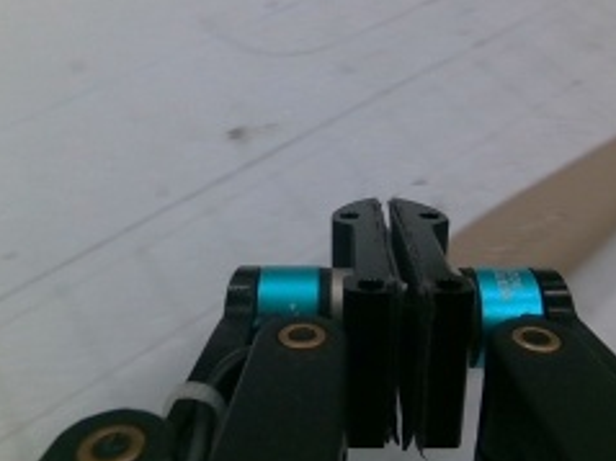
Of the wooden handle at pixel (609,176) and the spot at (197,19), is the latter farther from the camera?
Yes.
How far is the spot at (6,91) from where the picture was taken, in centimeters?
16.7
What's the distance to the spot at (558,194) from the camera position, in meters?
0.149
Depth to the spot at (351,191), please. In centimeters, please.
15.0
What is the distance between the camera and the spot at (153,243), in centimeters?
14.1
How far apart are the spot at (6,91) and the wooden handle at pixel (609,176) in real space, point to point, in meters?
0.176
